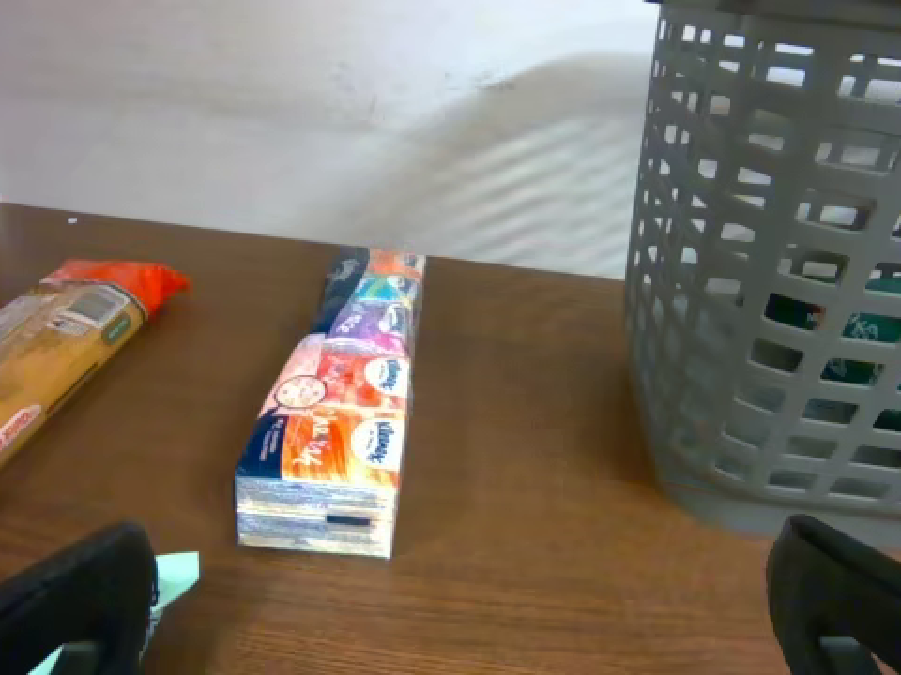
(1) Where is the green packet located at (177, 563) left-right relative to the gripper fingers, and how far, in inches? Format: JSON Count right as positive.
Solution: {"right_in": -4.7}
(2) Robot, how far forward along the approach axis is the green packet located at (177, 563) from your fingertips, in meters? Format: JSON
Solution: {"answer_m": 0.106}
